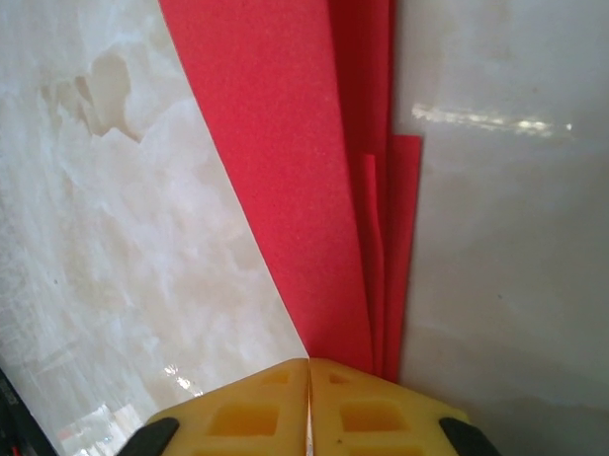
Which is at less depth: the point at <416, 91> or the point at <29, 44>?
The point at <416, 91> is the nearer one.
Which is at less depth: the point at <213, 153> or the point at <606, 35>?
The point at <606, 35> is the nearer one.
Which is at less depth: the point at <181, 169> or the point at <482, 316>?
The point at <482, 316> is the nearer one.
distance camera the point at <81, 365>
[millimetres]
It's 211 mm away.
